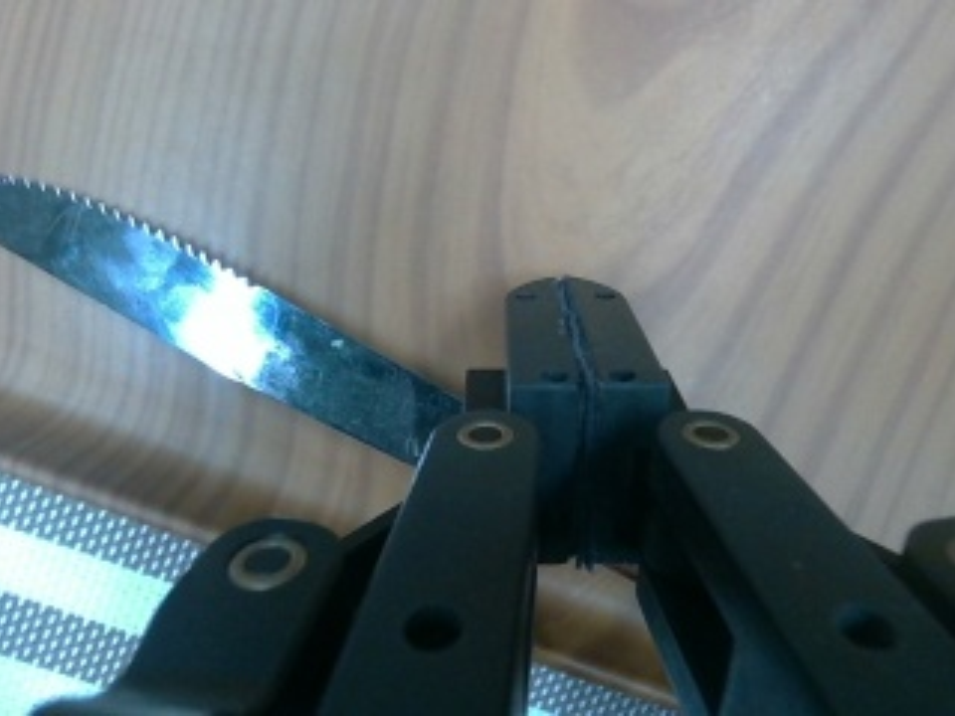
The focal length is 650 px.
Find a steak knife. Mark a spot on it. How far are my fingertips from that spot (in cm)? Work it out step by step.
Where the fingertips would meet: at (572, 395), depth ≈ 11.2 cm
Steak knife: at (183, 299), depth ≈ 10.2 cm
Forward = object depth - fingertip depth = 10.2 - 11.2 = -1.0 cm
Right of the fingertips ≈ -6.2 cm
Down from the fingertips ≈ -1.6 cm
Total distance = √(forward² + right² + down²) = √((-1.0)² + (-6.2)² + (-1.6)²) = 6.5 cm
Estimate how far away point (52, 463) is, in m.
0.095
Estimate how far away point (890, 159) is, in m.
0.108
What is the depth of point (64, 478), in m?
0.094
